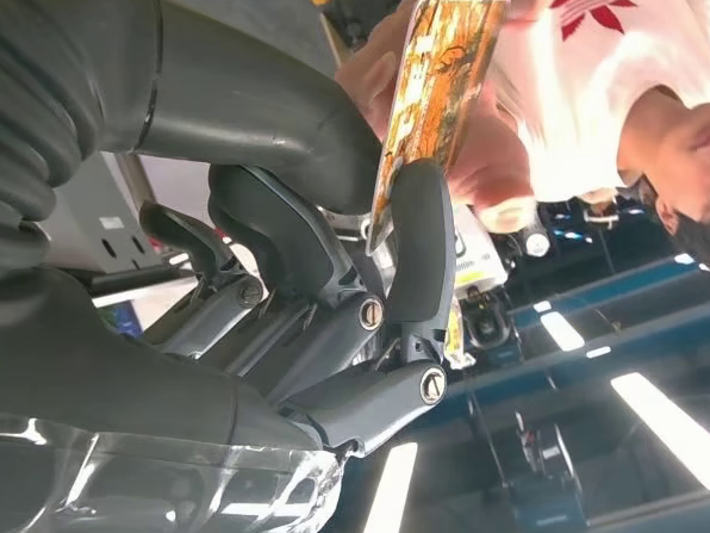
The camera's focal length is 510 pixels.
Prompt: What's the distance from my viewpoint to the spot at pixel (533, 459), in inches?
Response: 73.4 in.

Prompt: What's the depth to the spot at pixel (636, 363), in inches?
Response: 137.9 in.

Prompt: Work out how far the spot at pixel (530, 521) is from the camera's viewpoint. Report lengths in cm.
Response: 176.5 cm.

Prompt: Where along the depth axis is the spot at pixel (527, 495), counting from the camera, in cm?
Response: 180.0 cm.

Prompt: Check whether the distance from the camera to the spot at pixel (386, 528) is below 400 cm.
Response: Yes.

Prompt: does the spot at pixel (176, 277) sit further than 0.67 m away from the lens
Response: Yes.

